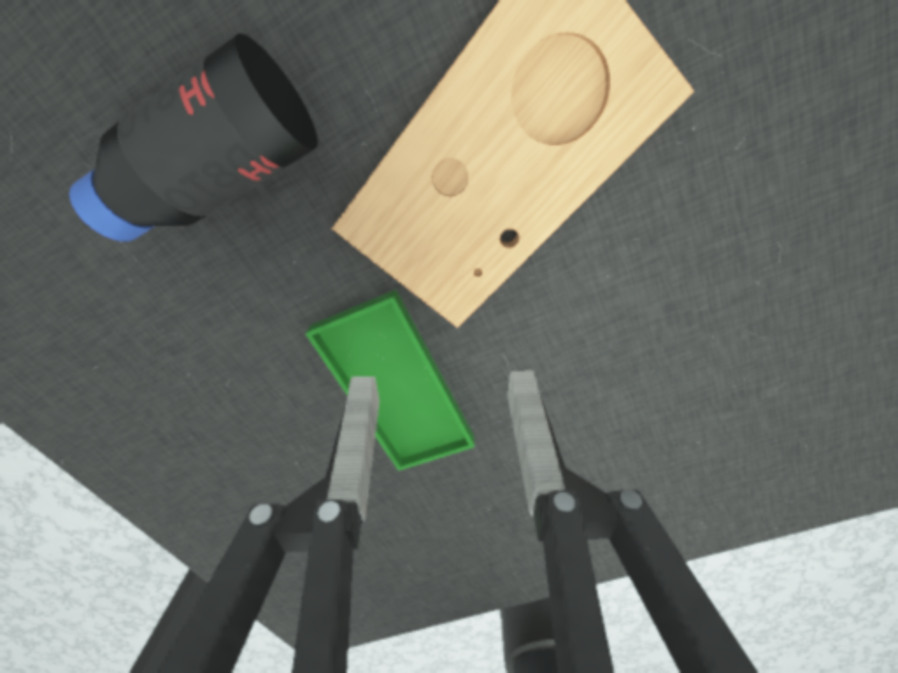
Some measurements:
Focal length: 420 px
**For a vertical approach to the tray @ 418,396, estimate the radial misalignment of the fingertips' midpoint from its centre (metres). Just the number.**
0.083

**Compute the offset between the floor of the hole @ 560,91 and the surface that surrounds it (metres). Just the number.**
0.007

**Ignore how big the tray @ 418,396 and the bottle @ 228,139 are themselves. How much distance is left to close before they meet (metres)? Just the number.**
0.075

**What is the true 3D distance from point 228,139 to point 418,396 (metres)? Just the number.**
0.168

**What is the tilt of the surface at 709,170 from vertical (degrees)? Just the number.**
90

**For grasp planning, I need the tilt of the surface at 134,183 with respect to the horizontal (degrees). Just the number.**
4

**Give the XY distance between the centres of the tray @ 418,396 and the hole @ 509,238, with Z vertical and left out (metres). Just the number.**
0.114

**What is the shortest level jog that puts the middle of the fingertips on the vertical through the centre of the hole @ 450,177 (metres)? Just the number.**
0.048

